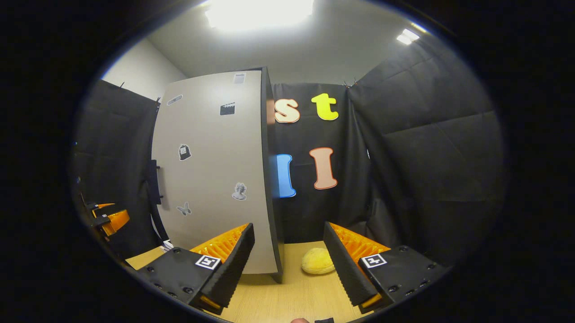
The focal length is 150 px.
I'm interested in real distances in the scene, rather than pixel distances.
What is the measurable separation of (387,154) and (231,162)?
2.556 feet

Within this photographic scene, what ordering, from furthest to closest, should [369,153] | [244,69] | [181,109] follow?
[369,153]
[244,69]
[181,109]

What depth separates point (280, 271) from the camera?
344mm

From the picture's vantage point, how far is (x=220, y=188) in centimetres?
31.9

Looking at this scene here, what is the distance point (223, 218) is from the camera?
0.316 meters

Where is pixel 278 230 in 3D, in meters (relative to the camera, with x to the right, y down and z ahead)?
(-0.032, 0.230, 0.398)

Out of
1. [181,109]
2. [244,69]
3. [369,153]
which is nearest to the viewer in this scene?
[181,109]

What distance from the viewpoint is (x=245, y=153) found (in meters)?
0.336

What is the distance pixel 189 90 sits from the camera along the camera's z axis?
0.957 ft

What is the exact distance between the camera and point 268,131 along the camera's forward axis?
1.246ft

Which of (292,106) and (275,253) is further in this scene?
(292,106)

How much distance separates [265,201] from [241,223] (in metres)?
0.093

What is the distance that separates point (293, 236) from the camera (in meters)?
0.870

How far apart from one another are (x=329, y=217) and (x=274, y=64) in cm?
156.3

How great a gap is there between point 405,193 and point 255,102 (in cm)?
80.0

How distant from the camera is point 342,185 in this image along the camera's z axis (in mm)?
911

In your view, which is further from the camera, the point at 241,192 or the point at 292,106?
the point at 292,106

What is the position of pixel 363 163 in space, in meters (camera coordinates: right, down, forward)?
(0.496, -0.006, 0.874)

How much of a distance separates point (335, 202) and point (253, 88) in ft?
2.854

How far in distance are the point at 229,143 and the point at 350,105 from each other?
100.6 centimetres

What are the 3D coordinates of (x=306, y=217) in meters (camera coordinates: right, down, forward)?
(0.112, 0.392, 0.882)

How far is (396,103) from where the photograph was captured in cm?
53.9

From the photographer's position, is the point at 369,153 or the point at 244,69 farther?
the point at 369,153
